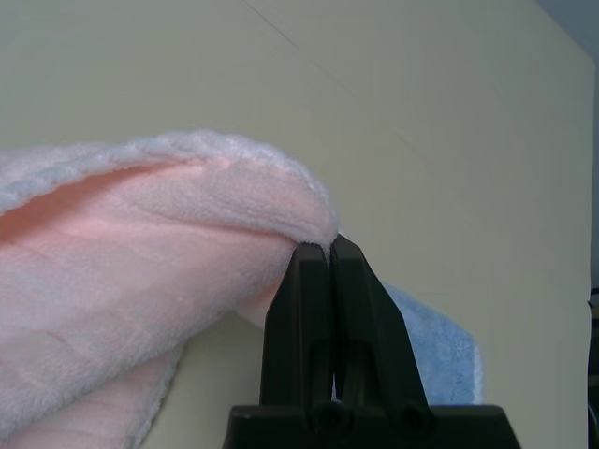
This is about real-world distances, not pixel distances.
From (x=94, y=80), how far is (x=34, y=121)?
42 mm

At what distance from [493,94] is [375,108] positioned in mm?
196

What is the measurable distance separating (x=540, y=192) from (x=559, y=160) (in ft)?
0.259

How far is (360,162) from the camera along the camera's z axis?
0.291 metres

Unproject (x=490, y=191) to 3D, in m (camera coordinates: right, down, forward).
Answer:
(0.192, -0.032, 0.358)

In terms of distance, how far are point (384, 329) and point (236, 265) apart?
0.066m

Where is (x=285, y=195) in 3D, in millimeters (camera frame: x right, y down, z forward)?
(-3, -10, 132)

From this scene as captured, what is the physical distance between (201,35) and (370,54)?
16.3cm

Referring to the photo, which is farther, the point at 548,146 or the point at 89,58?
the point at 548,146

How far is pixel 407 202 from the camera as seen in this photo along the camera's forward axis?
0.979ft

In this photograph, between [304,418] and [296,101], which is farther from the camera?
[296,101]

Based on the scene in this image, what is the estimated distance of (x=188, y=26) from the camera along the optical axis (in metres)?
0.255

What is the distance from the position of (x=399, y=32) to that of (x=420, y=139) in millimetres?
129

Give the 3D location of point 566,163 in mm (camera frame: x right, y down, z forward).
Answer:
(336, -75, 449)

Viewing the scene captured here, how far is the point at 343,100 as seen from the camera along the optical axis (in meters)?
0.306

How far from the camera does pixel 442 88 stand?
1.244ft

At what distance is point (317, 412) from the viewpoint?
6.3 cm

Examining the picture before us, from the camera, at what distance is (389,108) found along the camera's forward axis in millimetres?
330

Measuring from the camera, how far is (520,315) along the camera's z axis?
0.316m

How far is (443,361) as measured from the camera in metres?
0.228

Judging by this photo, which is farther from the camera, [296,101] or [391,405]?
[296,101]

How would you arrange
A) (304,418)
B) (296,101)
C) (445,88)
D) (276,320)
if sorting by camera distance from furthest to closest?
1. (445,88)
2. (296,101)
3. (276,320)
4. (304,418)

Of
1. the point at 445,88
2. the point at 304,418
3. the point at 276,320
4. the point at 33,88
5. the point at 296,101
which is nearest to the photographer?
the point at 304,418
